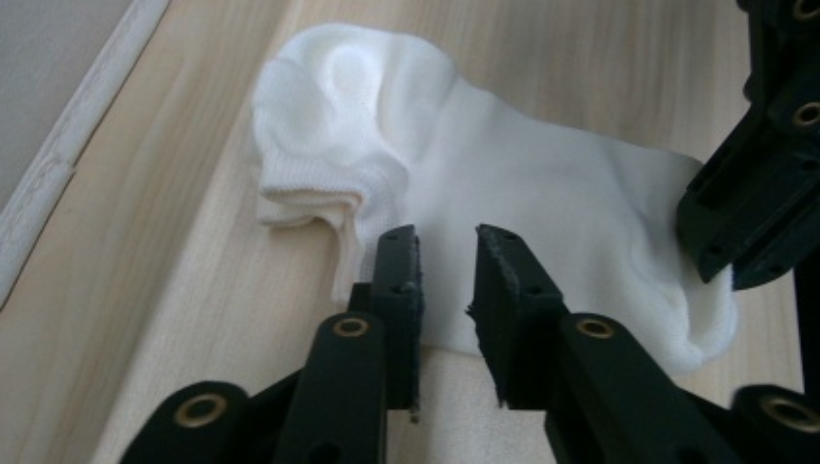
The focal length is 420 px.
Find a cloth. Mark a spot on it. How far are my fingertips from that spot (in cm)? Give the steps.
Where the fingertips would meet: at (445, 260), depth: about 11.4 cm
Cloth: at (393, 147), depth: about 11.9 cm
Ahead = object depth - fingertip depth = 11.9 - 11.4 = 0.5 cm
Right of the fingertips: about -1.4 cm
Down from the fingertips: about -3.1 cm
Total distance = sqrt(ahead^2 + right^2 + down^2) = sqrt(0.5^2 + (-1.4)^2 + (-3.1)^2) = 3.4 cm
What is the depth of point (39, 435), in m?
0.106
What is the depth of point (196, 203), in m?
0.128
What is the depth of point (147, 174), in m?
0.128
